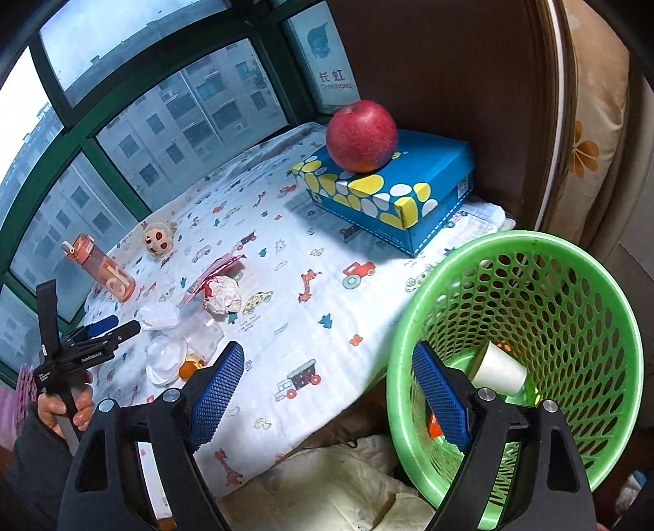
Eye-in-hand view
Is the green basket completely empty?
No, there are some items inside it.

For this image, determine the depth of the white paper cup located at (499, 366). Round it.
About 28 centimetres

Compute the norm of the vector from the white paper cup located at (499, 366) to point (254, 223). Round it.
About 49 centimetres

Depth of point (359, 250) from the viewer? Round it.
About 33 centimetres

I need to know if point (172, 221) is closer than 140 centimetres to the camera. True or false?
True

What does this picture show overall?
A gripper reaches toward a window ledge covered with a patterned cloth that holds a blue box, a red apple and other small items, with a green basket beside it.

